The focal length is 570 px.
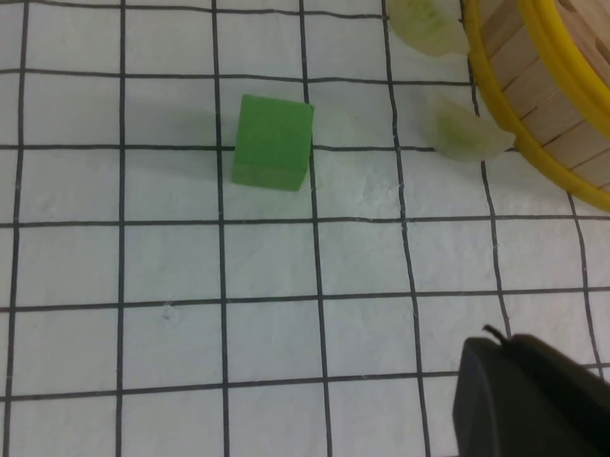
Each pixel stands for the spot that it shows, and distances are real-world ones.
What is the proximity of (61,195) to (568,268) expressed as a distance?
0.265m

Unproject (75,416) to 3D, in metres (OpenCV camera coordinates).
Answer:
(-0.103, 0.084, 0.253)

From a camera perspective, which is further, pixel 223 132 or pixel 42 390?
pixel 223 132

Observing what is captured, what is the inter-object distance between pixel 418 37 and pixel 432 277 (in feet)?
0.447

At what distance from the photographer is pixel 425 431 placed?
28.0 centimetres

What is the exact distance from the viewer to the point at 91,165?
282mm

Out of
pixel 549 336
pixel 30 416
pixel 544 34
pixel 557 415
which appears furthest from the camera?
pixel 549 336

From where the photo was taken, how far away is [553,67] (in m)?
0.276

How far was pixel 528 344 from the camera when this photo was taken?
112 mm

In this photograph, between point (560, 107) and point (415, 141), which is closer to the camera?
point (560, 107)

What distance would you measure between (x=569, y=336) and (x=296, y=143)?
17.5 cm

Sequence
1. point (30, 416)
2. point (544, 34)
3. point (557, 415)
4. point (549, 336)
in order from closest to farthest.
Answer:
point (557, 415) < point (30, 416) < point (544, 34) < point (549, 336)

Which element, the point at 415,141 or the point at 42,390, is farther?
the point at 415,141

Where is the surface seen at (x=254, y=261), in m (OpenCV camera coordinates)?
(-0.025, 0.017, 0.285)

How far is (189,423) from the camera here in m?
0.262

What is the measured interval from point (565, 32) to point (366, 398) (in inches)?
7.64

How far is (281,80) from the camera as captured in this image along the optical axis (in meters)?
0.312

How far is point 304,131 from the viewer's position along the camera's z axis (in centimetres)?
26.9

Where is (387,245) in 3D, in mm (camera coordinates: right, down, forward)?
(43, 9, 300)

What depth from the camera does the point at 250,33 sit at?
0.315m

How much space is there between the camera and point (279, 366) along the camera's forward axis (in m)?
0.275

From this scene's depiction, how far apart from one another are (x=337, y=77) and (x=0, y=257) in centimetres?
19.5

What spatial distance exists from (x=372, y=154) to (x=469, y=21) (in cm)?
9.7
